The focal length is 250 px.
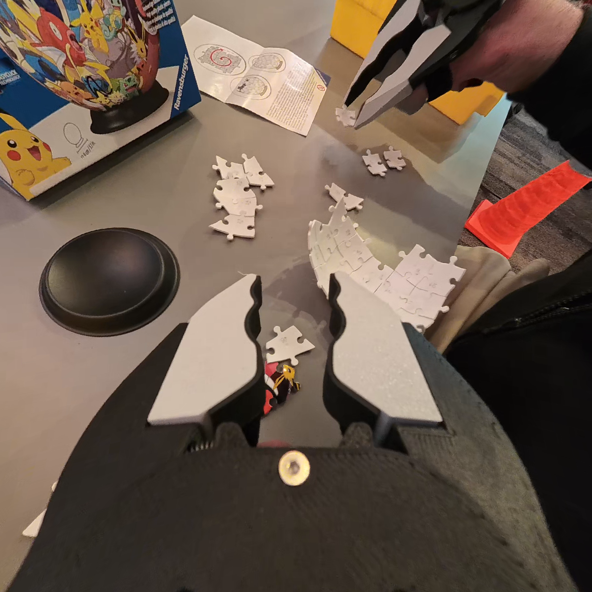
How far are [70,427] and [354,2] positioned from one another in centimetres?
59.8

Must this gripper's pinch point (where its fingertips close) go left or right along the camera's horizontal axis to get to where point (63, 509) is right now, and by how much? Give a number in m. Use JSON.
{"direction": "left", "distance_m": 0.044}

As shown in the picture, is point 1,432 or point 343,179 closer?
point 1,432

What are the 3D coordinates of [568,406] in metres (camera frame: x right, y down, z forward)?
(0.169, 0.068, 0.154)

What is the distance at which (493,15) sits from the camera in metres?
0.213

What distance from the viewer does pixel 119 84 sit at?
203 millimetres

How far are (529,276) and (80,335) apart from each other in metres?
0.471

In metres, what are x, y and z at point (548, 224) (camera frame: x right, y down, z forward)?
(1.628, -0.462, 1.602)

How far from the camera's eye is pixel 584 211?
5.804 feet

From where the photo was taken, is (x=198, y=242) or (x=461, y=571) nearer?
(x=461, y=571)

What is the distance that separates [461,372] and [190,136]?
0.358m

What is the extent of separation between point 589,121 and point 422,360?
356 millimetres

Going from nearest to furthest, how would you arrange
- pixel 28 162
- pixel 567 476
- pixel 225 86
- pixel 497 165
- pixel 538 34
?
pixel 567 476, pixel 28 162, pixel 538 34, pixel 225 86, pixel 497 165

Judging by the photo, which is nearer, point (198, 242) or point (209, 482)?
point (209, 482)

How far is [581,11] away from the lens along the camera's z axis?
0.701 feet

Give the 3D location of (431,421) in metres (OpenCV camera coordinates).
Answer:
(0.033, 0.031, 0.061)

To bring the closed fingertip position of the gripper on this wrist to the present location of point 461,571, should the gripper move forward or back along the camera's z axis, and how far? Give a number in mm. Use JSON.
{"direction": "back", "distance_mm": 105}

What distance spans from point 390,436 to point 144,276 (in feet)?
0.629

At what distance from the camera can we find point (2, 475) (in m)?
0.139

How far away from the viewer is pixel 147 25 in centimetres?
20.2

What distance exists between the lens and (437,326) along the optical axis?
0.893 ft

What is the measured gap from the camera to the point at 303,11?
1.410 feet

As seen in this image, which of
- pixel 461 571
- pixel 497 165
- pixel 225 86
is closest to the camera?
pixel 461 571

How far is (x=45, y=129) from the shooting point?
178 millimetres

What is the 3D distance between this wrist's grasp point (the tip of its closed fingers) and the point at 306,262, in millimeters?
98

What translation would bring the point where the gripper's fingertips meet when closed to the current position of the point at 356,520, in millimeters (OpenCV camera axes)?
(10, 49, -100)

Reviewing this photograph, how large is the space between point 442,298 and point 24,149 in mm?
330
